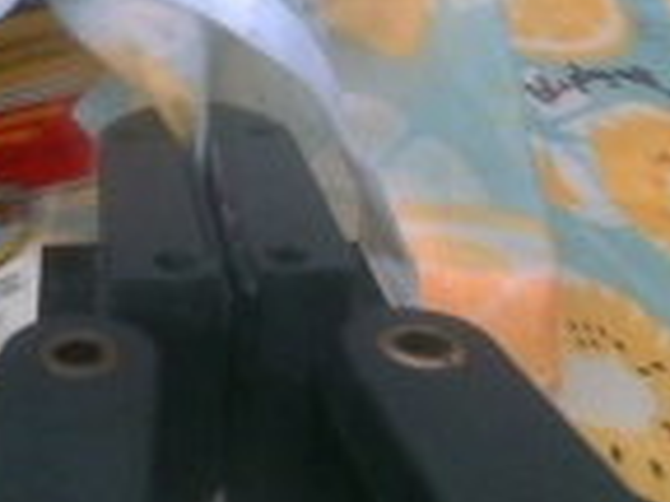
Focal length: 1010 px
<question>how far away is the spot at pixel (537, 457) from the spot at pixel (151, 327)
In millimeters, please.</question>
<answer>~30 mm</answer>
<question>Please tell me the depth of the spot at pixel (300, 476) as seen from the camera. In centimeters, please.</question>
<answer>~8.5 cm</answer>
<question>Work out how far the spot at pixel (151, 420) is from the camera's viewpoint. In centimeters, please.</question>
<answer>~6.5 cm</answer>
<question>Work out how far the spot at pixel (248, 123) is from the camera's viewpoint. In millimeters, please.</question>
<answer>~108 mm</answer>
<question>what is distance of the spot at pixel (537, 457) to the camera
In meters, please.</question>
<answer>~0.066 m</answer>
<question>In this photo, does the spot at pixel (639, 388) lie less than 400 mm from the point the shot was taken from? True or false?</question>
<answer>true</answer>
